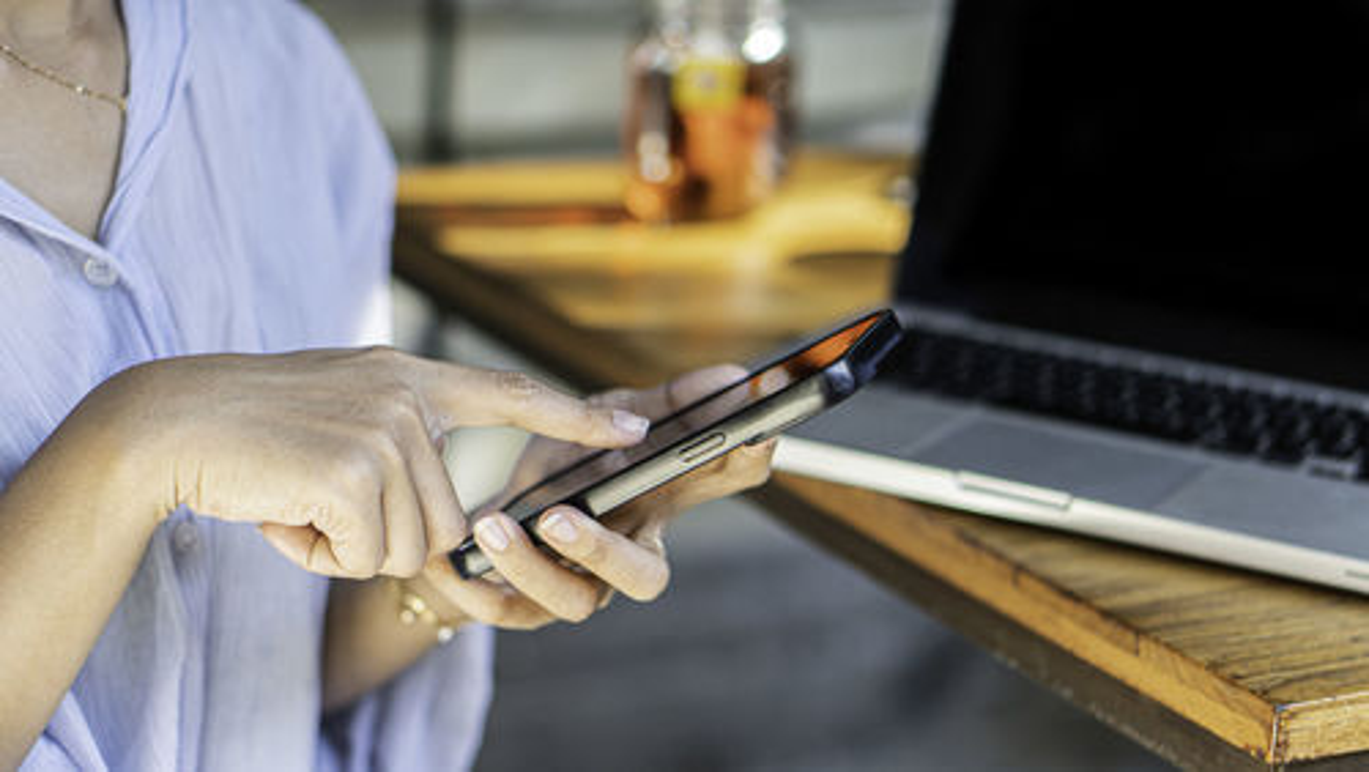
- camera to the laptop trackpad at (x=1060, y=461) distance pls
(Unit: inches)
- Approx. 32.0 inches
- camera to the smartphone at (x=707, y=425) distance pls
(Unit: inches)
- Approx. 27.2 inches
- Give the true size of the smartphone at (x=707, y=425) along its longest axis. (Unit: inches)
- Approx. 5.7 inches
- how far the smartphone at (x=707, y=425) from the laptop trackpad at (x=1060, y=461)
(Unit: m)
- Approx. 0.173 meters
